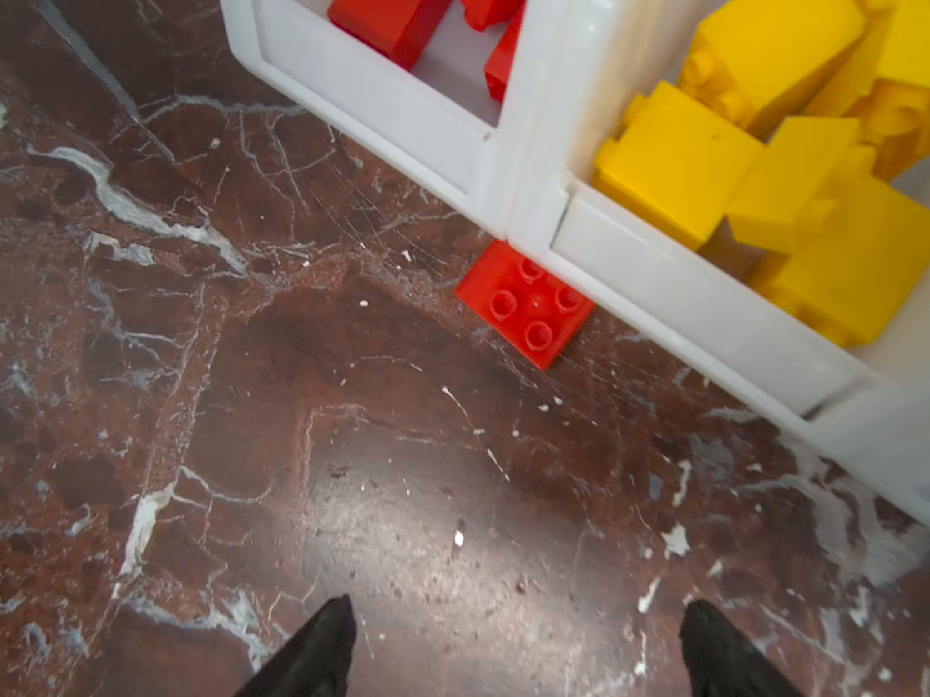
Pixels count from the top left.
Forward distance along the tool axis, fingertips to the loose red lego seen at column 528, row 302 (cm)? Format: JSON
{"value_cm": 8.3}
